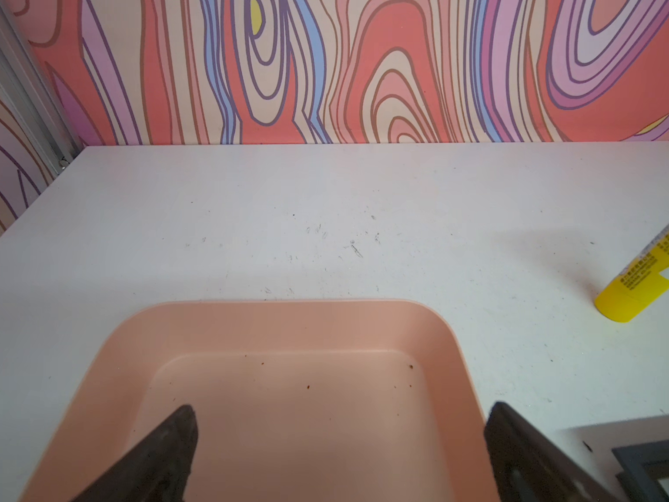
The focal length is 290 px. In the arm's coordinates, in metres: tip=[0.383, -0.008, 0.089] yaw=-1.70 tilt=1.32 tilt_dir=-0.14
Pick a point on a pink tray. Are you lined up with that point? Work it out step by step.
Pink tray: pixel (329, 394)
Going straight down, the gripper lands at: (326, 491)
Gap right in the image ≈ 0.001 m
Gap up in the image ≈ 0.044 m
Image right, in the arm's axes = (cos(yaw), sin(yaw)) = (cos(-1.70), sin(-1.70)) = (-0.129, -0.992)
Image up, in the arm's axes = (-sin(yaw), cos(yaw)) = (0.992, -0.129)
Move = gap right × image right + gap up × image up = 0.001 × (-0.129, -0.992) + 0.044 × (0.992, -0.129) = (0.044, -0.007) m
Target = tip + move = (0.383, -0.008) + (0.044, -0.007) = (0.427, -0.015) m
Distance to move = √(0.044² + (-0.007)²) = 0.045 m
Lined up (within 0.02 m)? 0.045 ≥ 0.02, so no
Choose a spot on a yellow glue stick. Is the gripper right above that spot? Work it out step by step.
Yellow glue stick: pixel (651, 271)
Going straight down, the gripper lands at: (326, 491)
Gap right in the image ≈ 0.218 m
Gap up in the image ≈ 0.105 m
Image right, in the arm's axes = (cos(yaw), sin(yaw)) = (cos(-1.70), sin(-1.70)) = (-0.129, -0.992)
Image up, in the arm's axes = (-sin(yaw), cos(yaw)) = (0.992, -0.129)
Move = gap right × image right + gap up × image up = 0.218 × (-0.129, -0.992) + 0.105 × (0.992, -0.129) = (0.076, -0.230) m
Target = tip + move = (0.383, -0.008) + (0.076, -0.230) = (0.459, -0.238) m
Distance to move = √(0.076² + (-0.230)²) = 0.242 m
Lined up (within 0.02 m)? 0.242 ≥ 0.02, so no
